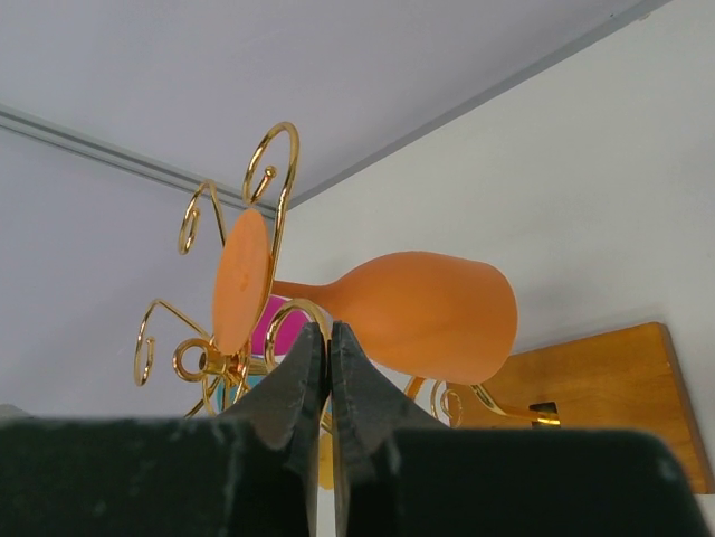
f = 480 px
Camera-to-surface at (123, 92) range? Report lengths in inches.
About 27.1 inches from the camera.
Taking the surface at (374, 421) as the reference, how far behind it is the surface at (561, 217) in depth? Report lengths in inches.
I'd say 16.2 inches.
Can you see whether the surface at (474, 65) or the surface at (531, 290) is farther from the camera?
It's the surface at (474, 65).
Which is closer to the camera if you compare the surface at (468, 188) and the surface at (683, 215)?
The nearer one is the surface at (683, 215).
